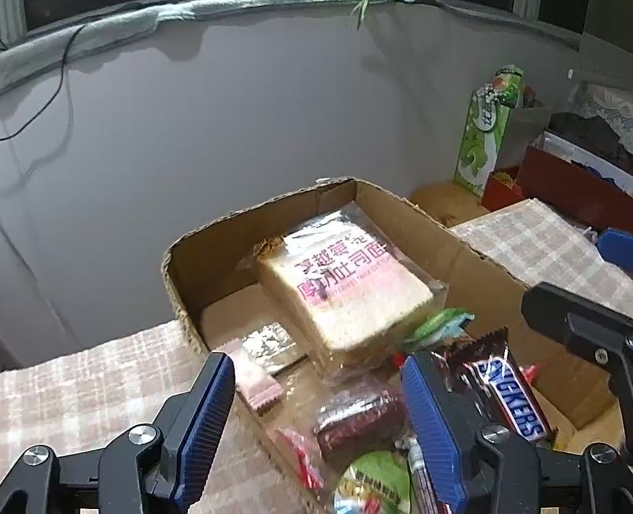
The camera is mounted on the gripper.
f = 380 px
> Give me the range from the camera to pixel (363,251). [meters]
0.251 m
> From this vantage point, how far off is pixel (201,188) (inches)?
24.1 in
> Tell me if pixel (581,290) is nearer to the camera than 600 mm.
yes
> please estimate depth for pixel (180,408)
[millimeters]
85 mm
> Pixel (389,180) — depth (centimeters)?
80.4 cm
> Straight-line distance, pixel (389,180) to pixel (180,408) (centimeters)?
77.1 cm
